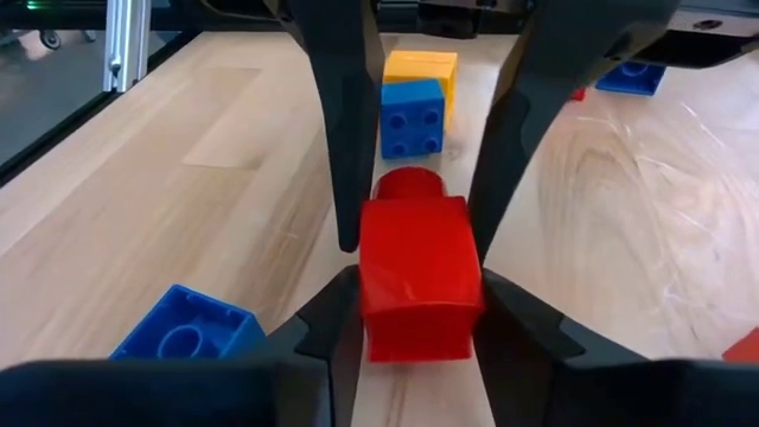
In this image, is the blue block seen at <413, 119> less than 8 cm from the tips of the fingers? No
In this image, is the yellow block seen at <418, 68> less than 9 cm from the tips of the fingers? No
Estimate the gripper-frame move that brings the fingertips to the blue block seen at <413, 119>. Right 0.4 cm, up 3.4 cm and forward 9.2 cm
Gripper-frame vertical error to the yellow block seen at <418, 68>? Up 5.7 cm
